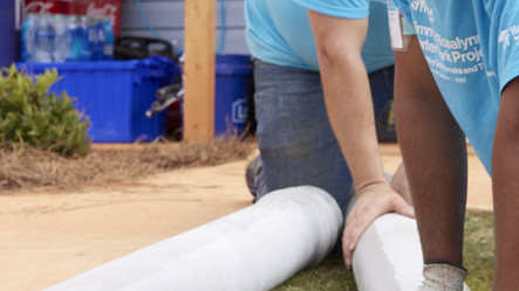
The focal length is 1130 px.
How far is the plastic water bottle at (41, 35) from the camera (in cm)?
698.0
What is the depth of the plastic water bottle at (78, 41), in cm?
702.7
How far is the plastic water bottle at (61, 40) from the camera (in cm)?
698.8
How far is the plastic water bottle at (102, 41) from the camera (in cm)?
717.2
